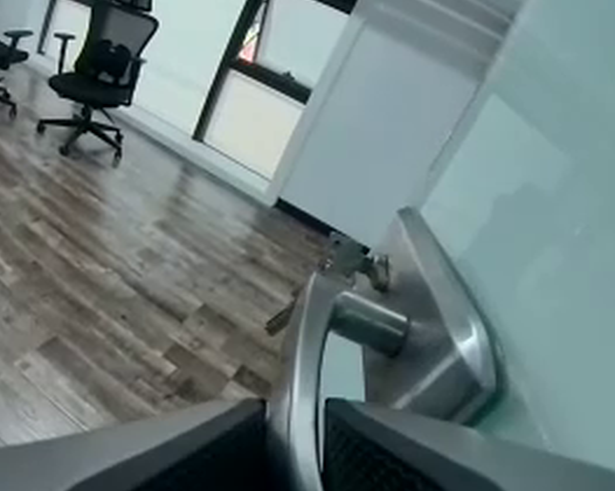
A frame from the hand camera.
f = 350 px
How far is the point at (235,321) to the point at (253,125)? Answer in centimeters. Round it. Somewhere around 166 centimeters.
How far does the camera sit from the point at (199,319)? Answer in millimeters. 1316 millimeters from the camera.
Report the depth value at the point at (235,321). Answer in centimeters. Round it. It's roughly 140 centimeters from the lens.
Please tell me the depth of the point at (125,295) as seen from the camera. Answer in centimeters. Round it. Roughly 122 centimeters.
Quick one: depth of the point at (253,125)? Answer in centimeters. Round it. Around 253 centimeters.
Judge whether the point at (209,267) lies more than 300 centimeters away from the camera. No.
